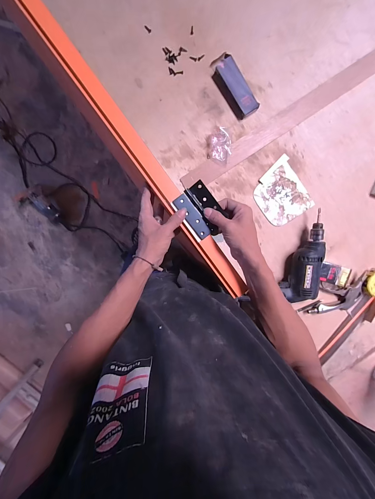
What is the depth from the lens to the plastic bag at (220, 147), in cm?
55.1
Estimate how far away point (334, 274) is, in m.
0.601
